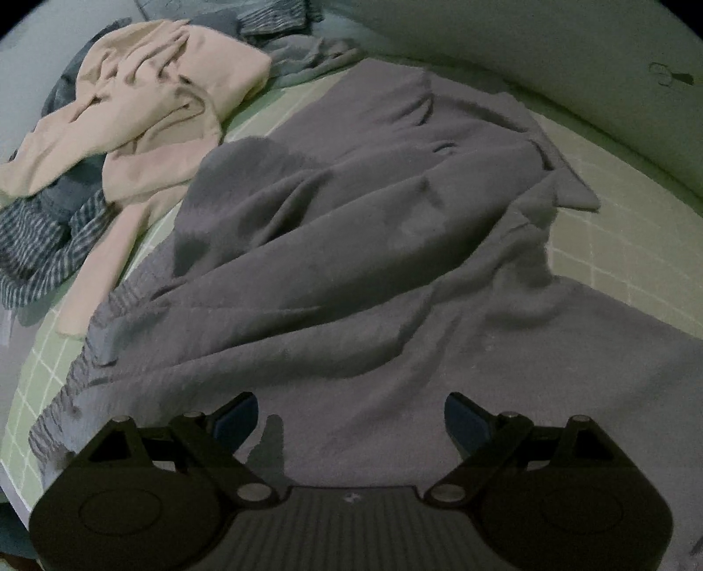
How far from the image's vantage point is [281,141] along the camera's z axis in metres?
0.27

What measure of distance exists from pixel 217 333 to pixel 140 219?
0.16 meters

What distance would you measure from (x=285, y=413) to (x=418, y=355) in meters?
0.08

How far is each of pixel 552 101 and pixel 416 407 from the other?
400 mm

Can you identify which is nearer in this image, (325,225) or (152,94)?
(325,225)

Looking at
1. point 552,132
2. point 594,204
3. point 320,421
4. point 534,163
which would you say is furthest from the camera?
point 552,132

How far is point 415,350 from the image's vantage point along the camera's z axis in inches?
6.73

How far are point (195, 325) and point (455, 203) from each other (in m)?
0.16

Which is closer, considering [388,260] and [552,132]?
[388,260]

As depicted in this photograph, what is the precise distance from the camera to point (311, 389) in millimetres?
165

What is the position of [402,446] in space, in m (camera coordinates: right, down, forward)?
(0.020, 0.062, 0.155)

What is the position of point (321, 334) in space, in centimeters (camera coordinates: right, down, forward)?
(-2.1, 0.7, 16.8)

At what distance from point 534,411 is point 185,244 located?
22.2 cm

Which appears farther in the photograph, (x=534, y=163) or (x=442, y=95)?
(x=442, y=95)

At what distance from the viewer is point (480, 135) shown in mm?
257

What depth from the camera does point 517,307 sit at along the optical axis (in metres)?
0.17

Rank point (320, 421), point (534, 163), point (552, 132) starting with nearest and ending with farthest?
1. point (320, 421)
2. point (534, 163)
3. point (552, 132)

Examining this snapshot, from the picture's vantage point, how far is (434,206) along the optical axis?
170 millimetres

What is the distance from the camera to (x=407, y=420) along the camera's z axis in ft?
0.53

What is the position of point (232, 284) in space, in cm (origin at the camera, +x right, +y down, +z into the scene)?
(-6.9, -2.0, 16.6)

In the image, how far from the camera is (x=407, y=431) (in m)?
0.16

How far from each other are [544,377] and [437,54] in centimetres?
40.7

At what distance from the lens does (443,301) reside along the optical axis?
17.9cm
